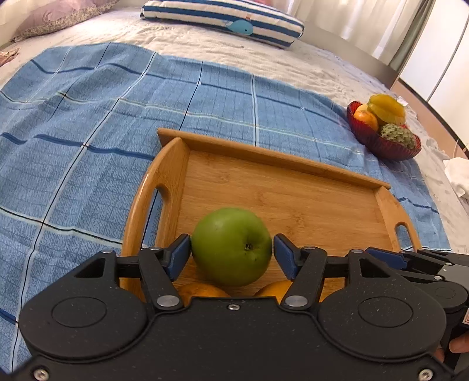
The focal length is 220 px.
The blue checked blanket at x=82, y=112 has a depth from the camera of 0.244 meters.
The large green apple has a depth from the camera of 0.126 meters.
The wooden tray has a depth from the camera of 0.260 meters.
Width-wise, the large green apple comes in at 0.052 meters.
